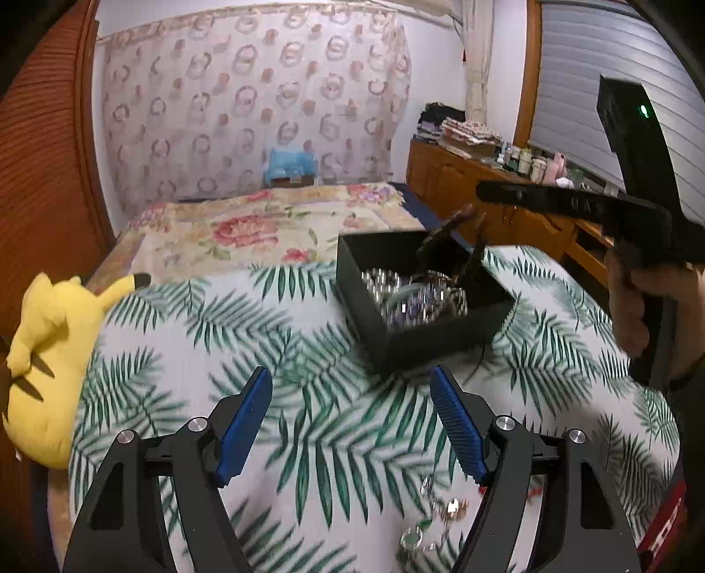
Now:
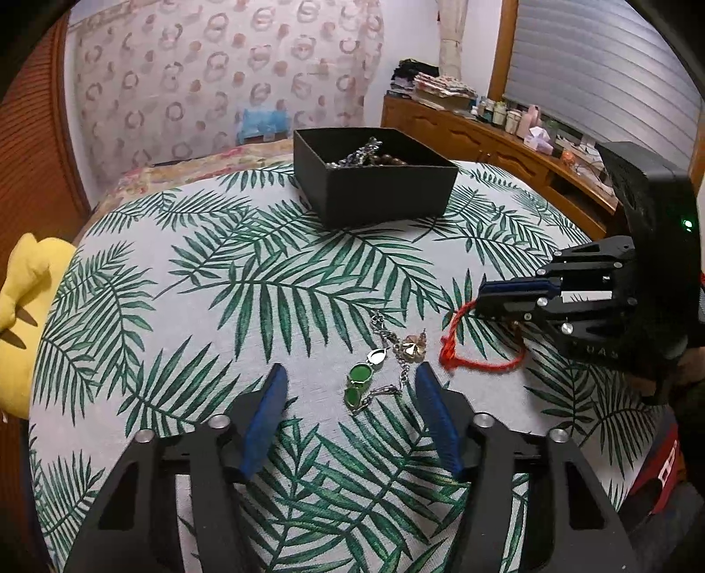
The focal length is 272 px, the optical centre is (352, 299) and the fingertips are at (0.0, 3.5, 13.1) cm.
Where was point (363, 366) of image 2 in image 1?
[414, 534]
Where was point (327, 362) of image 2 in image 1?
[382, 527]
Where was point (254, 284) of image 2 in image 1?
[308, 446]
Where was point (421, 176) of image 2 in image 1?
[481, 318]
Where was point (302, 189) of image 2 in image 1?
[348, 308]
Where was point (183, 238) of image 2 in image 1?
[220, 365]
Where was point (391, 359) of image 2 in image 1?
[436, 522]
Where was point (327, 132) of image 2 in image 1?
[370, 236]
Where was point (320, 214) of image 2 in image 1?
[370, 352]
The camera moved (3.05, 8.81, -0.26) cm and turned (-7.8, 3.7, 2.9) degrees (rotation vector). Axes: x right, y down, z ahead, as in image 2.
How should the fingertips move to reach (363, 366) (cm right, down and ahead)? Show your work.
Match in image 1: (414, 534)
Lens distortion: too large to triangulate
Depth by eye ≈ 14.0 cm
Right of the camera = (x - centre x) × depth / focal length = (363 - 352) × 14.0 / 272 = 0.6 cm
Down from the camera = (y - centre y) × depth / focal length = (366 - 299) × 14.0 / 272 = 3.4 cm
Offset = (right, down, depth) - fingertips = (0.6, 3.4, 14.0) - (0.0, 3.5, 13.1) = (0.6, -0.1, 0.9) cm
Between the fingers? maybe
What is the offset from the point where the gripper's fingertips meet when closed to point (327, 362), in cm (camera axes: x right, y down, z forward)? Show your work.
Match in image 1: (382, 527)
Lens distortion: too large to triangulate
Depth by eye ≈ 14.6 cm
Right of the camera = (x - centre x) × depth / focal length = (327 - 352) × 14.6 / 272 = -1.3 cm
Down from the camera = (y - centre y) × depth / focal length = (362 - 299) × 14.6 / 272 = 3.4 cm
Offset = (right, down, depth) - fingertips = (-1.3, 3.4, 14.6) - (0.0, 3.5, 13.1) = (-1.3, -0.1, 1.5) cm
Between the fingers? no
